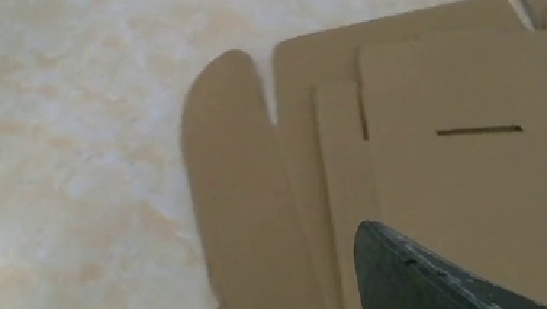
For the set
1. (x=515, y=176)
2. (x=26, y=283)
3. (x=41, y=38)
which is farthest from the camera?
(x=41, y=38)

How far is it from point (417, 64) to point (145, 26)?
0.182 m

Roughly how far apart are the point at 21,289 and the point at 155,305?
7.9cm

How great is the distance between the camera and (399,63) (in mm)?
407

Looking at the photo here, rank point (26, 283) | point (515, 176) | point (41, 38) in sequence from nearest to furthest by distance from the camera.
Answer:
point (26, 283), point (515, 176), point (41, 38)

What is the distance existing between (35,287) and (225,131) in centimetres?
14.7

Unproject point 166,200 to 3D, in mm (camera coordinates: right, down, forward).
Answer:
(-65, 28, 373)

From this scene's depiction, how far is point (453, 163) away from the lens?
381 millimetres

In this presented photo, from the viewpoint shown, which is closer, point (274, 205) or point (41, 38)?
point (274, 205)

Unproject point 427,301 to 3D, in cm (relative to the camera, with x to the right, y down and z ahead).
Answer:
(2.6, 2.5, 11.1)

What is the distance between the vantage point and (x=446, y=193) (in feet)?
1.223

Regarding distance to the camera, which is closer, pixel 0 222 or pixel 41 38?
pixel 0 222

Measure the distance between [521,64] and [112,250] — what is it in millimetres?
275

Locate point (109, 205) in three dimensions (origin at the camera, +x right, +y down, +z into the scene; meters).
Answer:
(-0.099, 0.031, 0.371)

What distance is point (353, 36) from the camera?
1.382 ft

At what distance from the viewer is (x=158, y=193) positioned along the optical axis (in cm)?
37.5

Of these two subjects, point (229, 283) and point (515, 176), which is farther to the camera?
point (515, 176)

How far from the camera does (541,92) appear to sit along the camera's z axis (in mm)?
403

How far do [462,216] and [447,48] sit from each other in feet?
0.364

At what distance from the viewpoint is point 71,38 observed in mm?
424

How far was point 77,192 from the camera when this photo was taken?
1.226ft

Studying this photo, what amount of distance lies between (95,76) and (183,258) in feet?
0.466

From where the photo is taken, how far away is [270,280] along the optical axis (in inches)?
13.88
